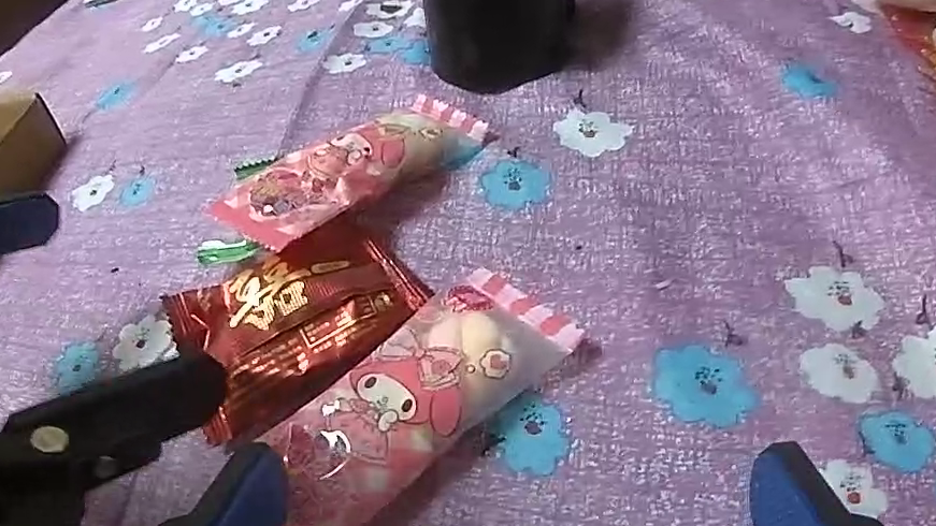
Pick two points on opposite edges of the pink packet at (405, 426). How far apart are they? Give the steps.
True size ~ 3.0 cm
Endpoints: (354, 368), (434, 460)
Size in the image = sqrt((434 - 354)**2 + (460 - 368)**2) = 122 px
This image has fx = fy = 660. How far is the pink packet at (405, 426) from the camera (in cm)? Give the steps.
Depth = focal length * true size / size in the image = 660 * 3.0 / 122 = 16.2 cm
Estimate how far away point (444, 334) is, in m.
0.17
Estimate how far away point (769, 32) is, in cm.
24.2
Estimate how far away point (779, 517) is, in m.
0.10
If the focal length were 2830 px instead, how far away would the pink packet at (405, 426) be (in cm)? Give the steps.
Depth = focal length * true size / size in the image = 2830 * 3.0 / 122 = 69.6 cm
